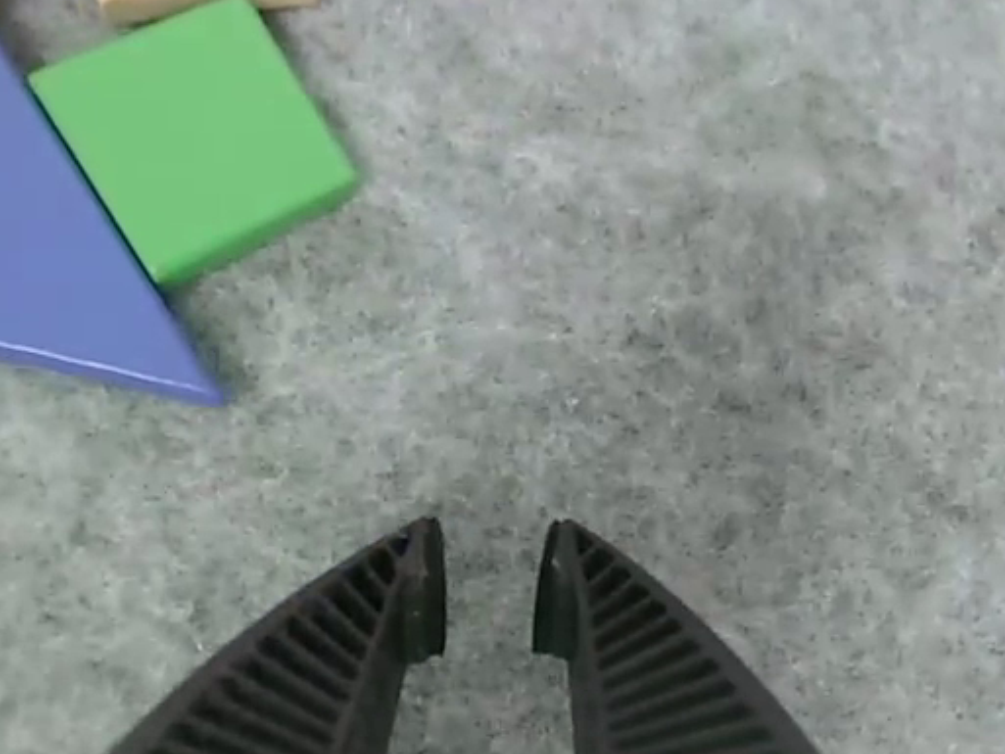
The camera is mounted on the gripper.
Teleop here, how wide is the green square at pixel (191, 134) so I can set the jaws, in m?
Roughly 0.035 m.

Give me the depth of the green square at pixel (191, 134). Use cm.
Roughly 13.5 cm.

